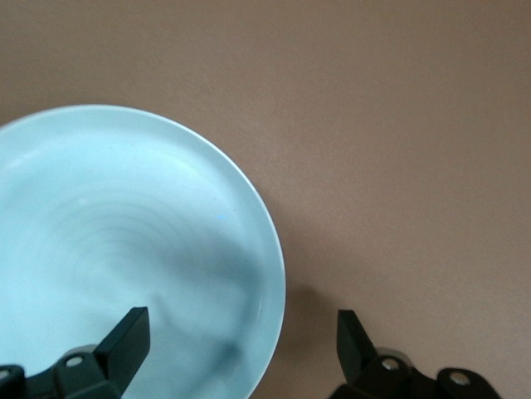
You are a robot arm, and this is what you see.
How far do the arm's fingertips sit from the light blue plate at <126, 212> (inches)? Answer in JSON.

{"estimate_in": 3.4}

